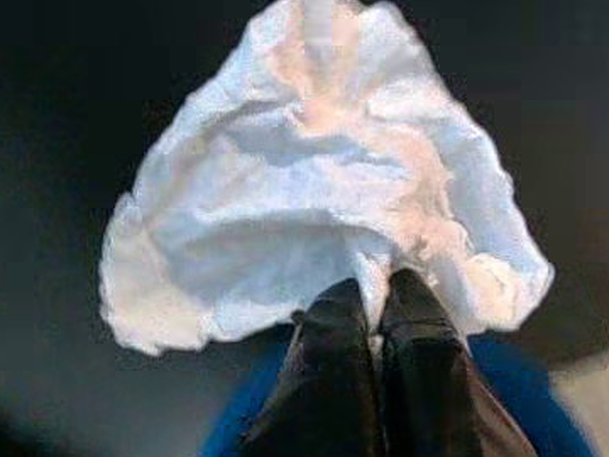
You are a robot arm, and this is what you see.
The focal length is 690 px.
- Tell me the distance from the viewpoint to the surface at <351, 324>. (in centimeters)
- 7.9cm
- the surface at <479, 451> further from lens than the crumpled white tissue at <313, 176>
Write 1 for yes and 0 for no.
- 0
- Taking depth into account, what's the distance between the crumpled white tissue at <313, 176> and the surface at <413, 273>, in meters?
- 0.022m
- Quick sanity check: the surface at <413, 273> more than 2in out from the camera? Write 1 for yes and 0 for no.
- 1
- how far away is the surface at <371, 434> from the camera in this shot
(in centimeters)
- 6.8cm
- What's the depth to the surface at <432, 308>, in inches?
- 3.3in
